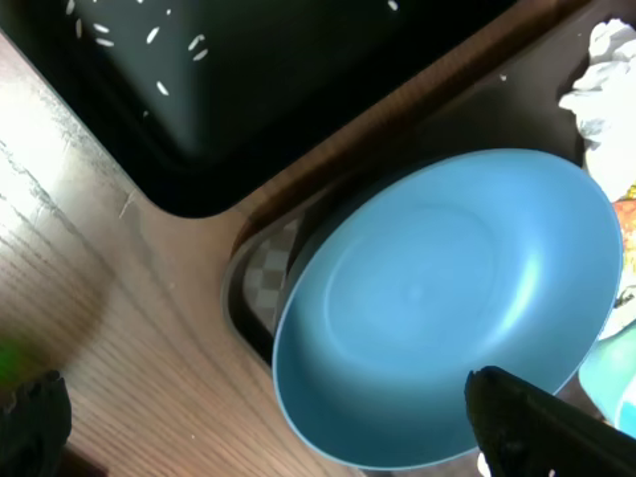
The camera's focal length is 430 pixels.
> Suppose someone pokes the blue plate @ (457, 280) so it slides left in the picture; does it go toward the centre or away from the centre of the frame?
toward the centre
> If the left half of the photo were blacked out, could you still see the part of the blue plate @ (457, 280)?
yes
